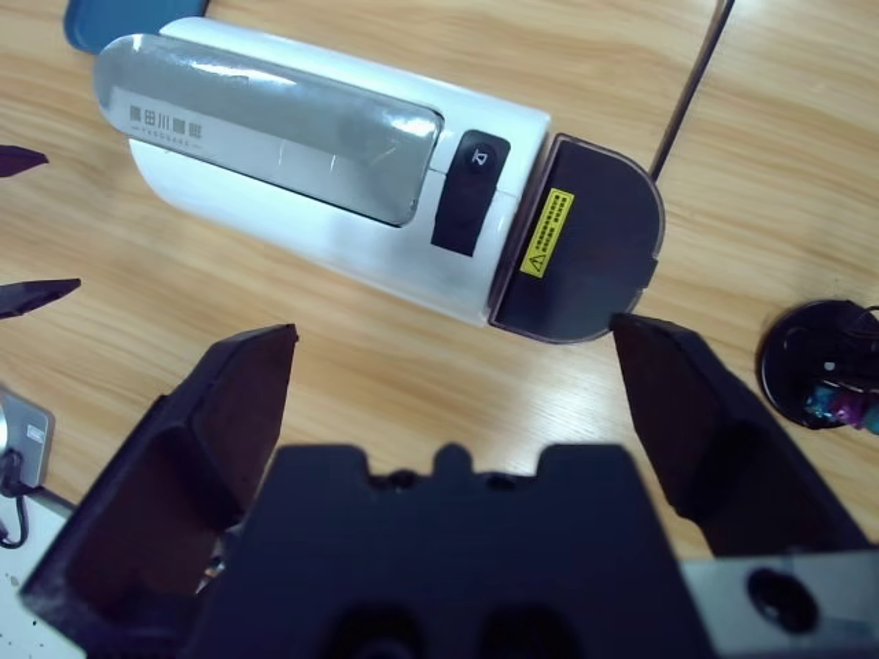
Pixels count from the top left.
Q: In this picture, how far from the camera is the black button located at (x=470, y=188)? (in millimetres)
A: around 164 millimetres
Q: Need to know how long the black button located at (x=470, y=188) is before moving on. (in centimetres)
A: around 5 centimetres
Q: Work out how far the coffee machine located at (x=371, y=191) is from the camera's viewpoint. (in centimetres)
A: around 17 centimetres
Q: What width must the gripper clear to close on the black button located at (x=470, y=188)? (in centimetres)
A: around 2 centimetres
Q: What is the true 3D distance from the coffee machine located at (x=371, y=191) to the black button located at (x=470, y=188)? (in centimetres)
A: around 4 centimetres
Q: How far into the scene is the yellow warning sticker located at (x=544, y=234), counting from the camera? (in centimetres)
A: around 22 centimetres
